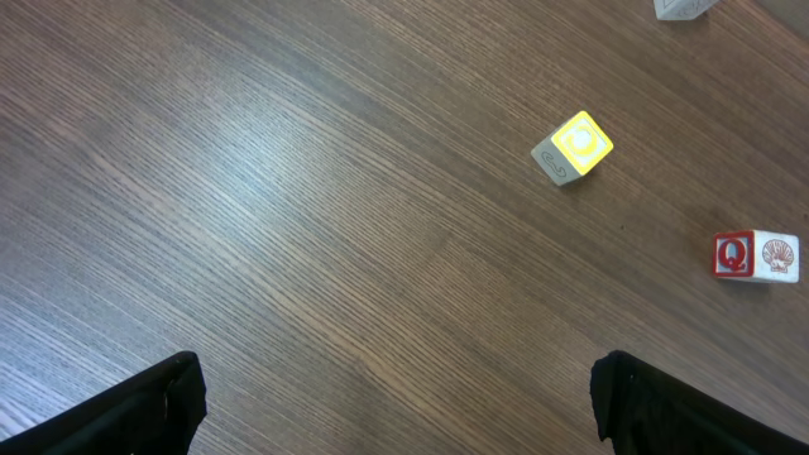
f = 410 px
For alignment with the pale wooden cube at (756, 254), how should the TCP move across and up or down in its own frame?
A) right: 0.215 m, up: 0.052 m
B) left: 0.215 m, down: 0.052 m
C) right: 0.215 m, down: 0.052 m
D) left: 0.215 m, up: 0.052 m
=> C
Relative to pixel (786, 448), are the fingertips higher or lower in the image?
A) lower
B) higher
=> B
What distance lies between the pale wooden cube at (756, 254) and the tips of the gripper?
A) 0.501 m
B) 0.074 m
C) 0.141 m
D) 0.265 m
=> D
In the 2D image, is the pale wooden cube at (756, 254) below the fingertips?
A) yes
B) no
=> B
